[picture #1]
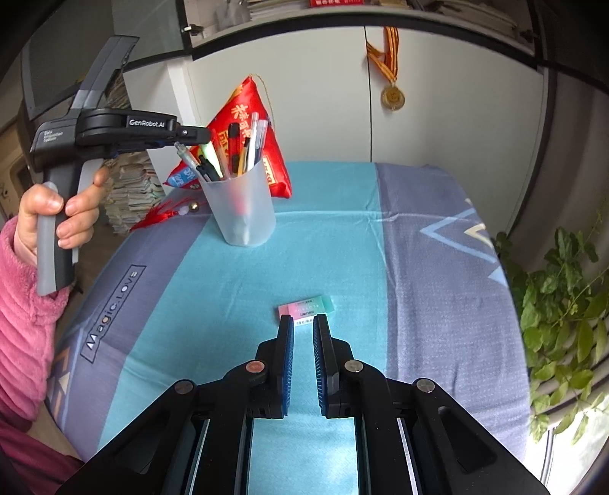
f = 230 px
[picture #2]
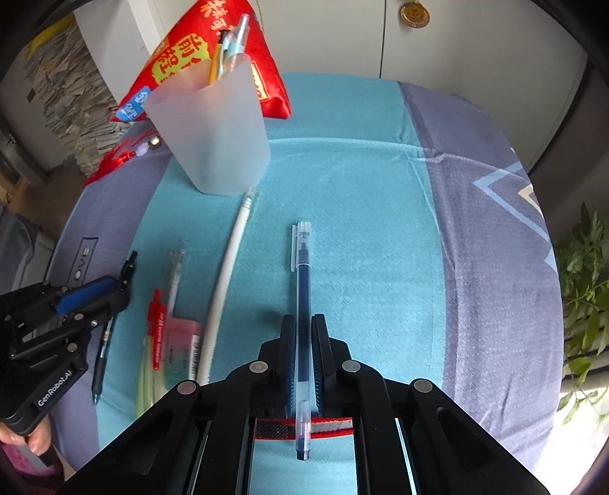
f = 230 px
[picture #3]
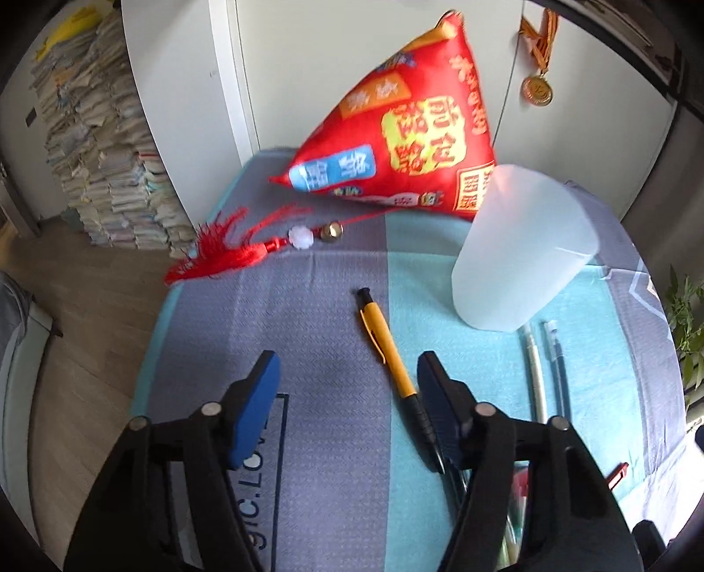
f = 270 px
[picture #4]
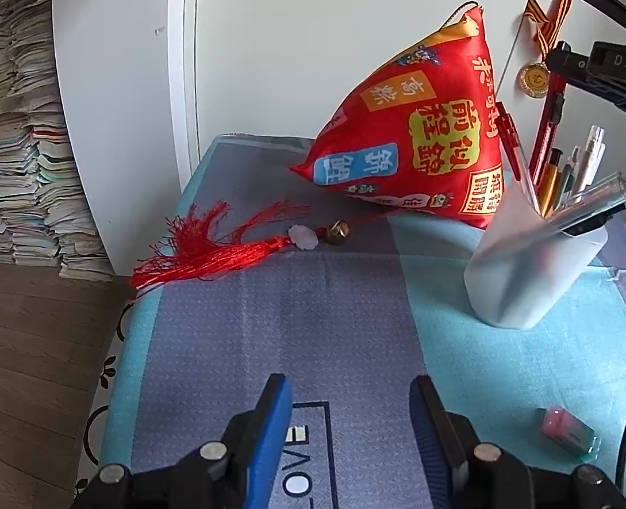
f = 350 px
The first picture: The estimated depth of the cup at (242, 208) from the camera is 24.3cm.
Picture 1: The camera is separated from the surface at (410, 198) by 31.1cm.
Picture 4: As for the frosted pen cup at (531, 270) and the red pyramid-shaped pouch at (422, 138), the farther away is the red pyramid-shaped pouch.
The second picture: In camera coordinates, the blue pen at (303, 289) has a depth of 13.5cm.
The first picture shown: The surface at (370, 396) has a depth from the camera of 6.0cm.
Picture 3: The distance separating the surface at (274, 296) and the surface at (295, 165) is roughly 9.3cm.
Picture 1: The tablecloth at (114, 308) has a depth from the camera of 23.4cm.
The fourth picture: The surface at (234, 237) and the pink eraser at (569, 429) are 26.9cm apart.
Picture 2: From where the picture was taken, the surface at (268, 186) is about 17.7cm away.
